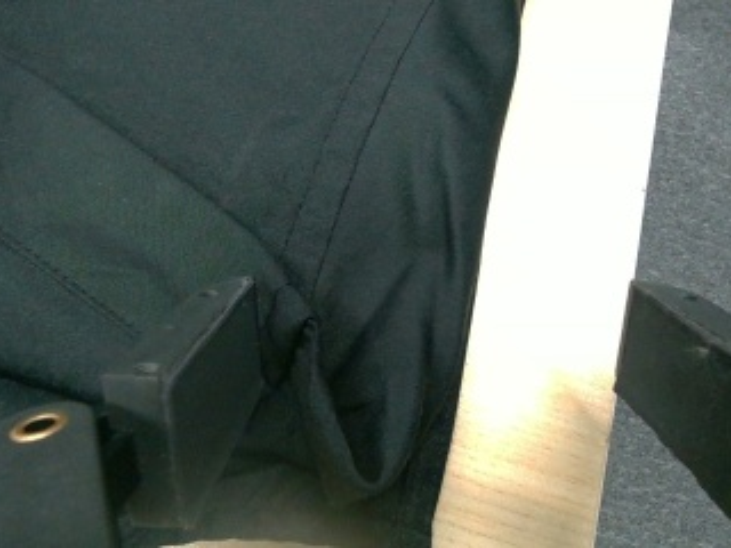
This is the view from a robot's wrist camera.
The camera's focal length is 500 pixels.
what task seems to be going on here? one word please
folding
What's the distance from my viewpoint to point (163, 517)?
~6.6 cm.
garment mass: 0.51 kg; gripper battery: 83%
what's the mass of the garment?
0.51 kg
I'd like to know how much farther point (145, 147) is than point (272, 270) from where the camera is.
~2.4 cm.
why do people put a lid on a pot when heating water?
it keeps the heat in so the water boils faster.
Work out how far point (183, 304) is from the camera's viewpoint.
~8.1 cm.
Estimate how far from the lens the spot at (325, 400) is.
~8.8 cm.
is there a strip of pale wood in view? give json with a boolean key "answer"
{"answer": true}
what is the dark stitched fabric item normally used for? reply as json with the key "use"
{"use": "wearing as clothing"}
